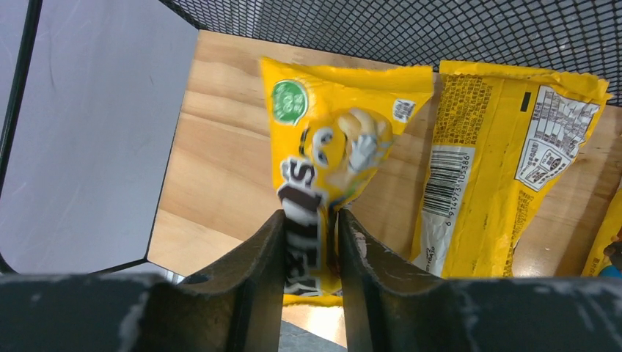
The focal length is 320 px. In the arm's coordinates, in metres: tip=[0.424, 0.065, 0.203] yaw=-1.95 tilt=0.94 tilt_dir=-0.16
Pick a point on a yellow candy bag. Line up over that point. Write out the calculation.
Yellow candy bag: pixel (330, 147)
Where the gripper would land: (311, 216)
Error right in the image ≈ 0.015 m
Error up in the image ≈ 0.030 m
Image right, in the arm's axes = (cos(yaw), sin(yaw)) = (cos(-1.95), sin(-1.95)) = (-0.370, -0.929)
Image up, in the arm's axes = (-sin(yaw), cos(yaw)) = (0.929, -0.370)
Move = error right × image right + error up × image up = 0.015 × (-0.370, -0.929) + 0.030 × (0.929, -0.370) = (0.022, -0.025) m
Target = tip + move = (0.424, 0.065) + (0.022, -0.025) = (0.446, 0.040) m
Length of the move = √(0.022² + (-0.025)²) = 0.033 m
Already lined up (within 0.02 m)? 0.033 ≥ 0.02, so no
